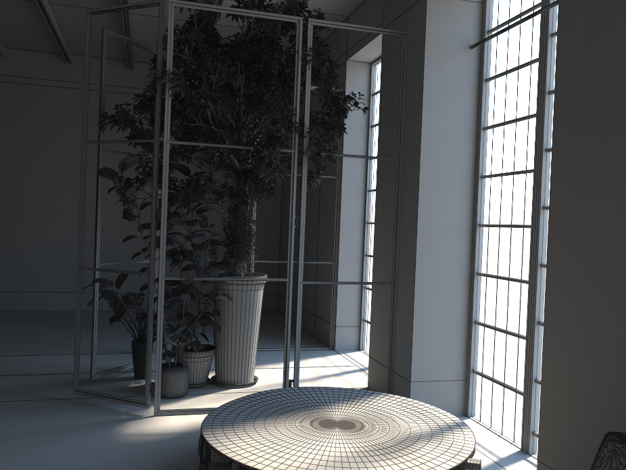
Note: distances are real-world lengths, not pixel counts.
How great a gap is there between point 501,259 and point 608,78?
82.4 inches

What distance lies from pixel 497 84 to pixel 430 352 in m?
2.34

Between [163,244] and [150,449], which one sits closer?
[150,449]

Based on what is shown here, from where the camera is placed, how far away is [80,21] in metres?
8.35

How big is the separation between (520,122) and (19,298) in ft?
28.3

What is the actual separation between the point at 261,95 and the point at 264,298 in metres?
5.84

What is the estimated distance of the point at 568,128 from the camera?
3.31 meters

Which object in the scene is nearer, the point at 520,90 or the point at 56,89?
the point at 520,90

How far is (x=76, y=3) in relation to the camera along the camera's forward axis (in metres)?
7.64

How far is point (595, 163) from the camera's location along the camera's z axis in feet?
10.2

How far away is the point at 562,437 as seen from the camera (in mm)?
3274

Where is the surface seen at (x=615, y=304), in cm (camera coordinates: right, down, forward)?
(148, 34, 294)

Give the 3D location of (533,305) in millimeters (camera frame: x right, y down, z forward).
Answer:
(1620, 518, 4410)

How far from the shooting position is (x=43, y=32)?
8.92 metres

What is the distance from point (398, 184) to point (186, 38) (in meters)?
2.31

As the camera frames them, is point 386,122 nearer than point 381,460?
No

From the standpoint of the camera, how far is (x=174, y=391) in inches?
213

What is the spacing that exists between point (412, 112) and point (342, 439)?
2.97 m

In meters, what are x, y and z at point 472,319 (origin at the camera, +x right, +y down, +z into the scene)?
(1.39, 0.74, 5.21)

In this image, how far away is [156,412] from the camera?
4928mm

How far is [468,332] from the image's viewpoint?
17.3ft

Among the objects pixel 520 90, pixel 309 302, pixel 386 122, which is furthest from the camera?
pixel 309 302

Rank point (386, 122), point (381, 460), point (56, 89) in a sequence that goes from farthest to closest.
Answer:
point (56, 89) → point (386, 122) → point (381, 460)
